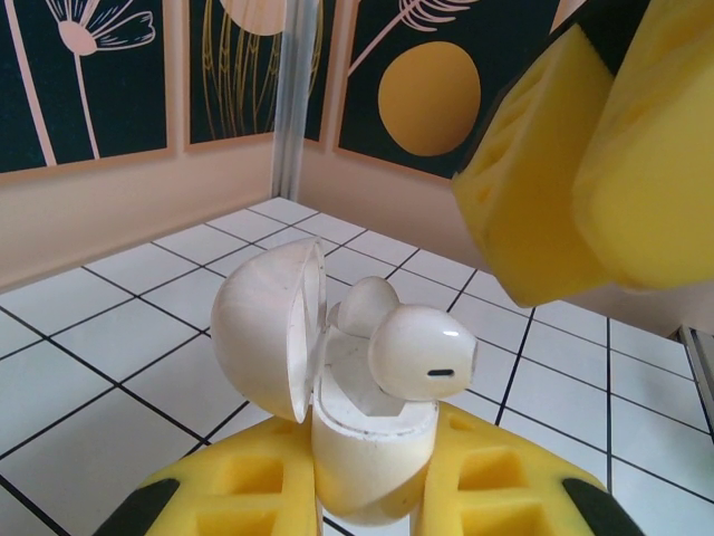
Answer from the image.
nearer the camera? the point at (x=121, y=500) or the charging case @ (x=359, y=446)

the charging case @ (x=359, y=446)

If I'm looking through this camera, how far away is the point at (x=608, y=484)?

~374 millimetres

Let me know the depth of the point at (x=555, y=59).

~89 millimetres

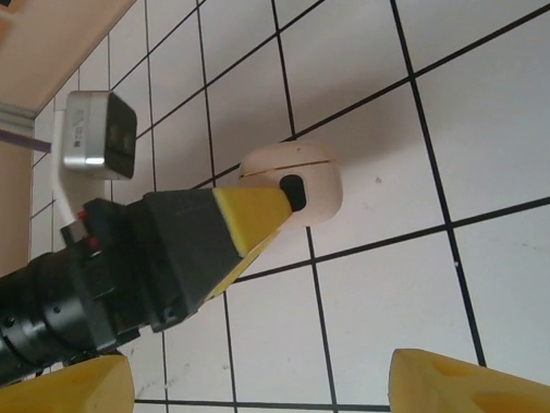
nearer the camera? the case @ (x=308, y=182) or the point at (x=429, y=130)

the case @ (x=308, y=182)

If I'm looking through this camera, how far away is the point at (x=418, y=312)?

~260 millimetres

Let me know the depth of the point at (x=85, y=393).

~70 millimetres

